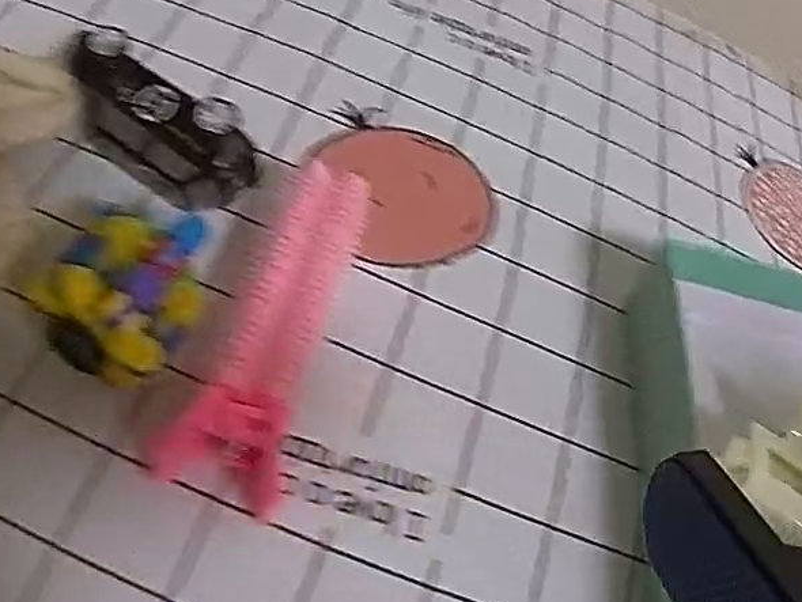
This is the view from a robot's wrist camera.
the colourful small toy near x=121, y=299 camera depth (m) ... 0.19
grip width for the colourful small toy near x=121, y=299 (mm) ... 48
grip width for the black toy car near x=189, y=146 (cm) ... 3
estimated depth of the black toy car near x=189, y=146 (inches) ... 9
